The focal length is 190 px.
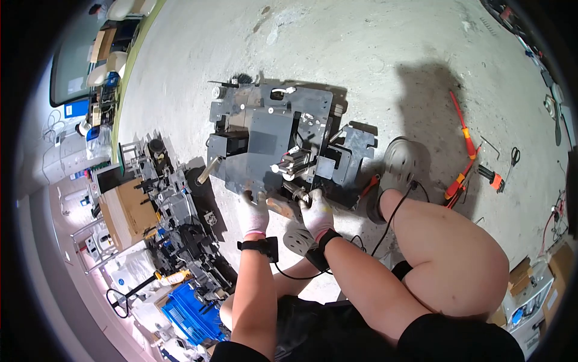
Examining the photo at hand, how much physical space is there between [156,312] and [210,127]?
2.257 m

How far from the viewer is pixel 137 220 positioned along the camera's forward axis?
131.6cm

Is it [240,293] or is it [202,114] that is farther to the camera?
[202,114]

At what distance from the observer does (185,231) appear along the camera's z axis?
0.819 meters

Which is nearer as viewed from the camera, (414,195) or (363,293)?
(363,293)

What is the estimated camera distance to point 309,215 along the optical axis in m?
0.502

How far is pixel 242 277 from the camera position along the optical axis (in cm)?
36.2

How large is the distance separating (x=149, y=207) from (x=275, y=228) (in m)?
1.515

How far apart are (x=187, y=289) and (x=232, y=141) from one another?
1381mm

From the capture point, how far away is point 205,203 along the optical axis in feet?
3.525

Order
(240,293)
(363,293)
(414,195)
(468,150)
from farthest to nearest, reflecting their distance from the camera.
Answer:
(414,195), (468,150), (240,293), (363,293)

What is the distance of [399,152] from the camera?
508 millimetres

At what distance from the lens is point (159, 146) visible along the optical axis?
115.3 centimetres

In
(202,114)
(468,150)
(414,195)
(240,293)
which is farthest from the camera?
(202,114)

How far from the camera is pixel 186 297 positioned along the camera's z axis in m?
1.210

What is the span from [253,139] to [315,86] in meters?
0.311

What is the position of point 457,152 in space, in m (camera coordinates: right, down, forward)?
(0.552, -0.142, 0.461)

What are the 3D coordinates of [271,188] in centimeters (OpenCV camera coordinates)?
(-9.5, -1.7, 62.2)

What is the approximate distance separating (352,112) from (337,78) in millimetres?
138

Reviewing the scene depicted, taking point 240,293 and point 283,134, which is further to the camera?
point 283,134

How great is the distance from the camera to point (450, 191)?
49.1 centimetres

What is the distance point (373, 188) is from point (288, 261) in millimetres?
587

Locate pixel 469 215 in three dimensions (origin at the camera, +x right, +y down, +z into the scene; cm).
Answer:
(65.7, 8.6, 48.7)
